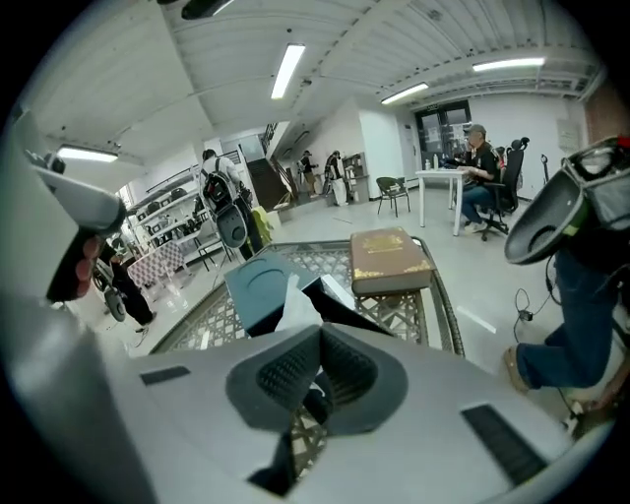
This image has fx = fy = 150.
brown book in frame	yes
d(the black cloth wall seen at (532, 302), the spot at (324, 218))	not visible
